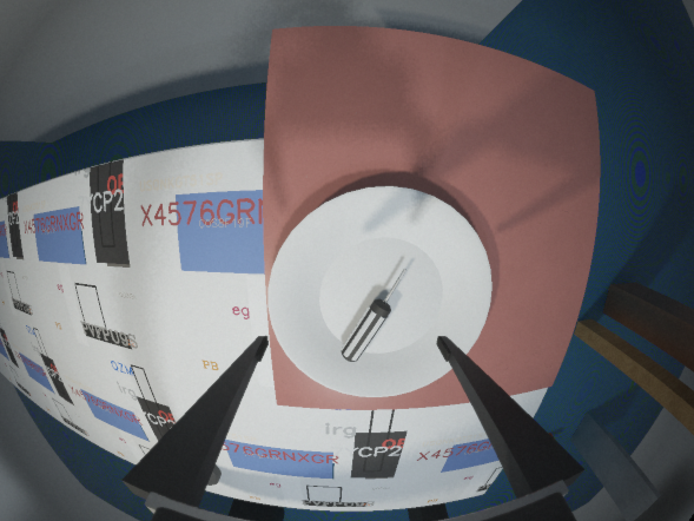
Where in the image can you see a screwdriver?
(368,327)

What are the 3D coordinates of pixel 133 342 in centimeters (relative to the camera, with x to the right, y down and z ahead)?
(-29.0, 11.4, 28.3)

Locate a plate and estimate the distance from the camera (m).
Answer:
(362, 270), 0.255 m

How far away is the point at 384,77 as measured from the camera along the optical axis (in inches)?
8.45

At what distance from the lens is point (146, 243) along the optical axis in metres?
0.250

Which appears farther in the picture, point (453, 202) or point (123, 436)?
point (123, 436)

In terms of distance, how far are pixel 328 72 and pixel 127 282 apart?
32.8 cm

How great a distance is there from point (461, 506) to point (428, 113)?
2632 mm

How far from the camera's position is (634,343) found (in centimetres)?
112.6

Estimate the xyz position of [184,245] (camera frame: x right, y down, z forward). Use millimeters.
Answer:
(-170, -15, 252)

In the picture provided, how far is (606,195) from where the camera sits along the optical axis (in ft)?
2.920

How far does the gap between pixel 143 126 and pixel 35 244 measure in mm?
829

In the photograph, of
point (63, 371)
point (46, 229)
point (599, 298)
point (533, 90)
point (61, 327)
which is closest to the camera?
point (533, 90)

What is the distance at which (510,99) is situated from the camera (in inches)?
8.54

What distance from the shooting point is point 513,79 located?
211 millimetres

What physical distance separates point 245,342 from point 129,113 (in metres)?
1.204

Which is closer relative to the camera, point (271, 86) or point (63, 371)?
point (271, 86)

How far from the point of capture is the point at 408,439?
0.320m

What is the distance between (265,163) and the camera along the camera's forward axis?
234 mm
